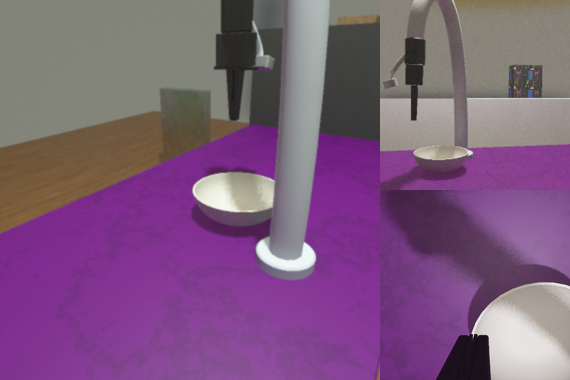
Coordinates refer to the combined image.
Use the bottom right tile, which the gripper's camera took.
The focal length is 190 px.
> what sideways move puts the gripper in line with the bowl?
For the bowl: 85 millimeters to the right.
